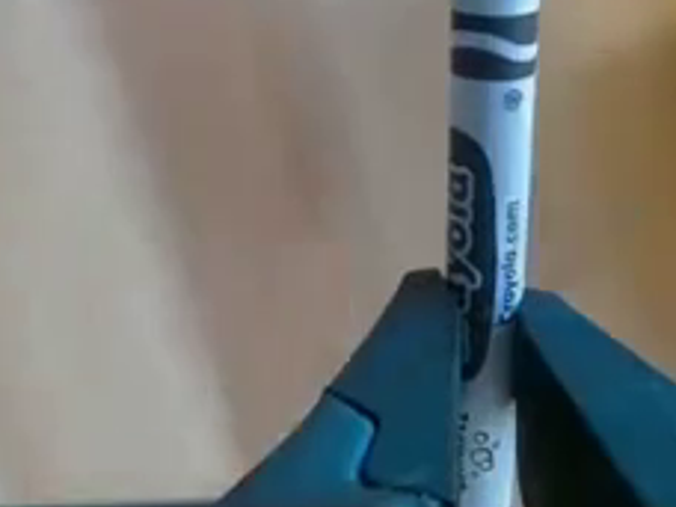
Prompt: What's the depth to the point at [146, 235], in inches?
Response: Close to 8.5 in.

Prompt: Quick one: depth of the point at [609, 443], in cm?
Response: 7.0 cm or so.

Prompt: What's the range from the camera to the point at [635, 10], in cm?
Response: It's roughly 20.3 cm from the lens.

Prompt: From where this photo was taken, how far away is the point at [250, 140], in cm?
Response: Roughly 21.1 cm.

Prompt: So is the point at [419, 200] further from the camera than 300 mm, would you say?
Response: No

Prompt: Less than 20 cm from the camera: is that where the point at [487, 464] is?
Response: Yes

